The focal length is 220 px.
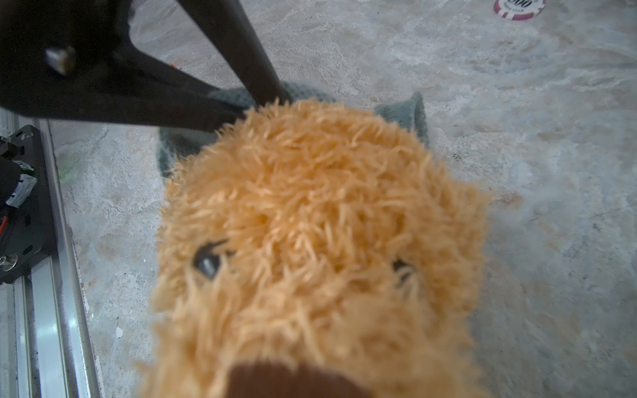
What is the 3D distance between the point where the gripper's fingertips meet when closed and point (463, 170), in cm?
16.7

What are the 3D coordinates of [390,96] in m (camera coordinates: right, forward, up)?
(0.079, 0.211, 0.104)

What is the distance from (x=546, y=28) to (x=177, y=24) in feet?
1.448

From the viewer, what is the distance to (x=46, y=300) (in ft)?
0.678

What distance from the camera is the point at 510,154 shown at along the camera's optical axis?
0.170m

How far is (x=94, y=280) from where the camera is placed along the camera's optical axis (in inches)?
8.12

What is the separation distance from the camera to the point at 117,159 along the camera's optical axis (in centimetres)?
25.7

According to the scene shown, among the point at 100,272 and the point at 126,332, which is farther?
the point at 100,272

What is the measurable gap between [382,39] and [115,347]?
0.366 meters

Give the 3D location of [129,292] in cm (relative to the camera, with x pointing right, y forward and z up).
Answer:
(-15.3, 19.5, -6.3)

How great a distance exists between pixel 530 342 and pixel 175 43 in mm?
470

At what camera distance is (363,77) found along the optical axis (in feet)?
0.741

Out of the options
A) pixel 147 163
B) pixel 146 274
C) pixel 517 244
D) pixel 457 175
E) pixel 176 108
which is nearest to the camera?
pixel 176 108

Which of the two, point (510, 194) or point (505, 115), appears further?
point (505, 115)

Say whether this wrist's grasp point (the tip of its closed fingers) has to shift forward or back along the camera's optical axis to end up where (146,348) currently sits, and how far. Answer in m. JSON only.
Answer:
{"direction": "forward", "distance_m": 0.081}

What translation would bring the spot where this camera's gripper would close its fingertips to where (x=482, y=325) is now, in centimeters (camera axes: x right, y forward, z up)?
(11.0, 4.3, -1.4)

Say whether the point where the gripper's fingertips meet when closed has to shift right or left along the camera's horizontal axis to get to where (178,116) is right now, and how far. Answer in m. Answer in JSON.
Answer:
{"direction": "left", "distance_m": 0.042}

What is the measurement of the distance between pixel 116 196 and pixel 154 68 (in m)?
0.215

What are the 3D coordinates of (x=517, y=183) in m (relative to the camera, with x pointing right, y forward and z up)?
(0.153, 0.162, 0.021)

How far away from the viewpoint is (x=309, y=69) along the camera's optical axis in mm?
245

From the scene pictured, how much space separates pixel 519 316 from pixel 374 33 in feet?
0.893

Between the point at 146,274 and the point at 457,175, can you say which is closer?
the point at 457,175

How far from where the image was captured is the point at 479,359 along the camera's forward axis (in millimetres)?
132

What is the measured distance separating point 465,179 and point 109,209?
1.091 feet

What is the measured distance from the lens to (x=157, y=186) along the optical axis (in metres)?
0.230

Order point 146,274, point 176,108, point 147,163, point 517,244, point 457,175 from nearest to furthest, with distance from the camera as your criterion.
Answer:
1. point 176,108
2. point 517,244
3. point 457,175
4. point 146,274
5. point 147,163

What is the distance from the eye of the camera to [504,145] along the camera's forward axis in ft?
0.570
